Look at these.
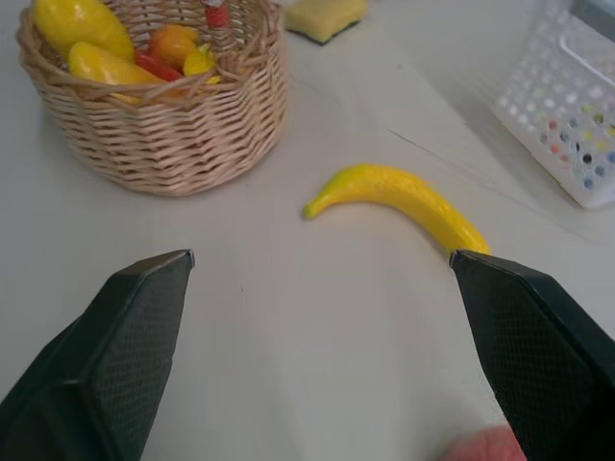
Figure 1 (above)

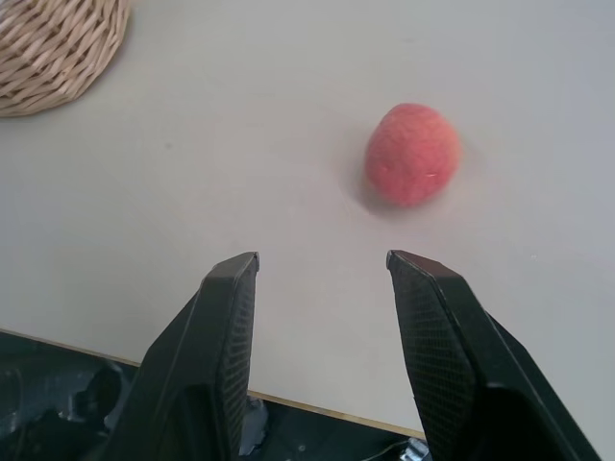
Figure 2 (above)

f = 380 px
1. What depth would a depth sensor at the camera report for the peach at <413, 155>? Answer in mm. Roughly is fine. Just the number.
227
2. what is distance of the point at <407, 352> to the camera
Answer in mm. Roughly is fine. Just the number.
90
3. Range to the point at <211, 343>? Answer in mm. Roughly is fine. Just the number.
64
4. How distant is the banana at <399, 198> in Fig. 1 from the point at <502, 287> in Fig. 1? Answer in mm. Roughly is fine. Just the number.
232
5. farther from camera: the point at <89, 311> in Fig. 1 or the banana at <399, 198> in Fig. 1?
banana at <399, 198> in Fig. 1
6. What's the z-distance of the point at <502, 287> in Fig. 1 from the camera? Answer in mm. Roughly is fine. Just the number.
78
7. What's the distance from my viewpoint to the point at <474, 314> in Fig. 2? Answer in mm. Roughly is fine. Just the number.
67
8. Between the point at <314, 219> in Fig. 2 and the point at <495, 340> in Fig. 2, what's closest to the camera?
point at <495, 340> in Fig. 2
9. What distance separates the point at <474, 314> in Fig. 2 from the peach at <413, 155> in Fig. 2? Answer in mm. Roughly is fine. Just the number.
174
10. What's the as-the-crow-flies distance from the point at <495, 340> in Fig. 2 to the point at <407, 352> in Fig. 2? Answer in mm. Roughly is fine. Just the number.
30
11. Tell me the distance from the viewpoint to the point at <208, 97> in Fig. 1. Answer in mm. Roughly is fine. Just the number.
248
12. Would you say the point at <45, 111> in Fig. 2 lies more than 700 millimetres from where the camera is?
no
